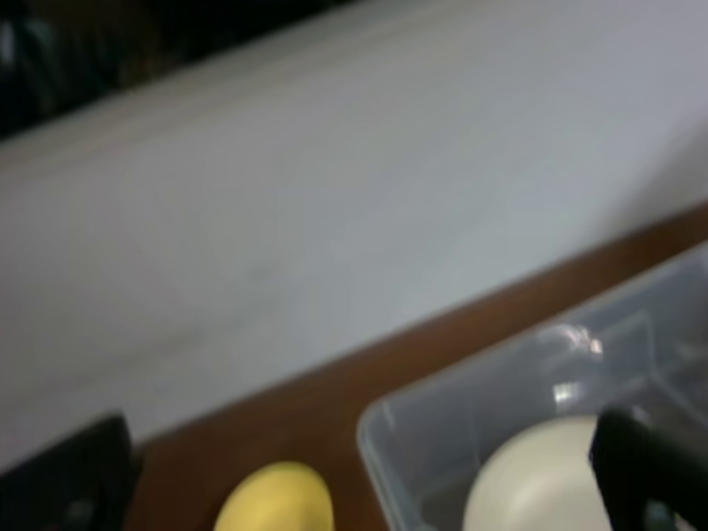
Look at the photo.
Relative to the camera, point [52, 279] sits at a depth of 525 millimetres.
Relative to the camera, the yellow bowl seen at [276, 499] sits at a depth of 483 millimetres.
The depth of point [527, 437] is 409 millimetres.
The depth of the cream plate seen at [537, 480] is 406 millimetres.
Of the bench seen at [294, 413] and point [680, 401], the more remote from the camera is the bench seen at [294, 413].
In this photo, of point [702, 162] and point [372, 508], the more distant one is point [702, 162].
